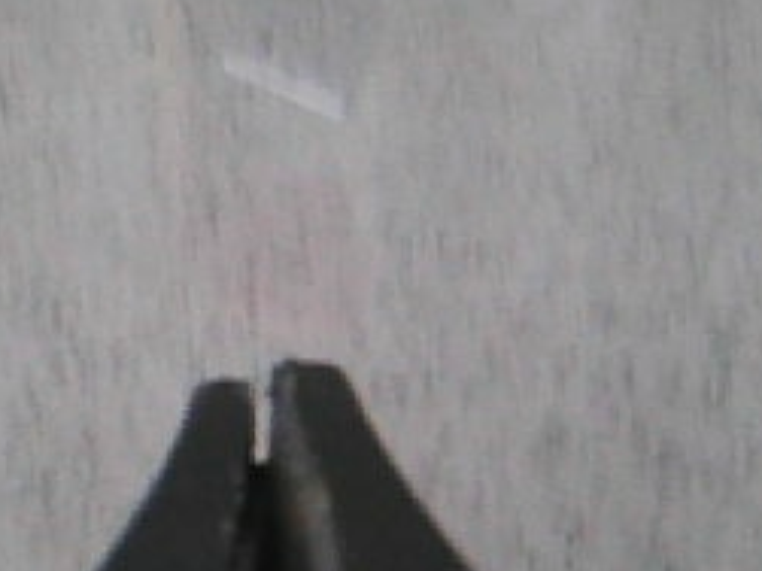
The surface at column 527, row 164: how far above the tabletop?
It's 0.000 meters up.
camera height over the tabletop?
The camera is at 0.164 meters.
